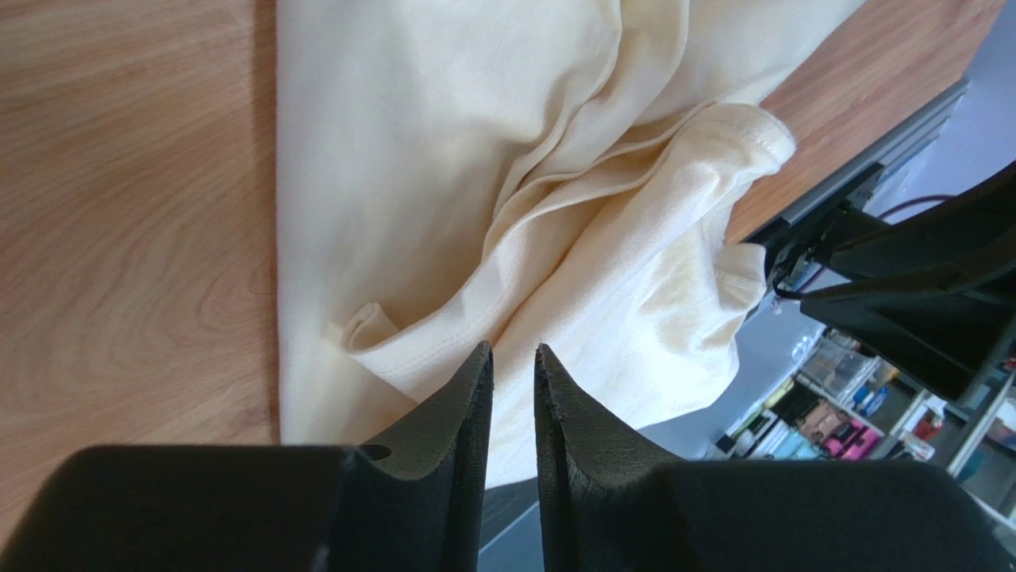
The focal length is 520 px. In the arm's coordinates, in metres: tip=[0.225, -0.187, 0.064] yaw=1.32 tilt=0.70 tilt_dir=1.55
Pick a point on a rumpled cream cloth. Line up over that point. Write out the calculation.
Rumpled cream cloth: at (477, 155)
Spot straight below the gripper: (412, 262)
Gap right in the picture ≈ 0.027 m
Gap up in the picture ≈ 0.034 m
Picture right, in the arm's axes = (cos(yaw), sin(yaw)) = (cos(1.32), sin(1.32)) = (0.248, 0.969)
Picture up, in the arm's axes = (-sin(yaw), cos(yaw)) = (-0.969, 0.248)
Move = gap right × picture right + gap up × picture up = 0.027 × (0.248, 0.969) + 0.034 × (-0.969, 0.248) = (-0.026, 0.035) m
New position = tip + move = (0.225, -0.187) + (-0.026, 0.035) = (0.199, -0.152) m
Distance to move = √((-0.026)² + 0.035²) = 0.044 m
Lined up before the move (within 0.02 m)? 0.044 ≥ 0.02, so no
